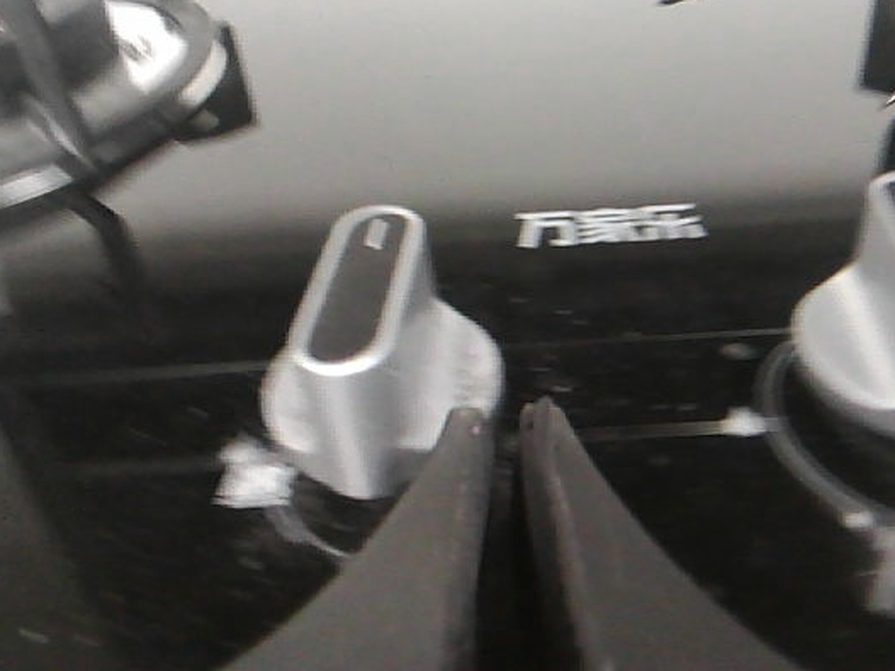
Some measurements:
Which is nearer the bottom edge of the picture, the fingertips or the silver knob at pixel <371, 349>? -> the fingertips
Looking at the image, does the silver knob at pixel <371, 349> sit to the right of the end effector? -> no
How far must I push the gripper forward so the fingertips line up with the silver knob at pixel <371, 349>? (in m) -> 0.016
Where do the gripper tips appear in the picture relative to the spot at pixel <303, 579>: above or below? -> above
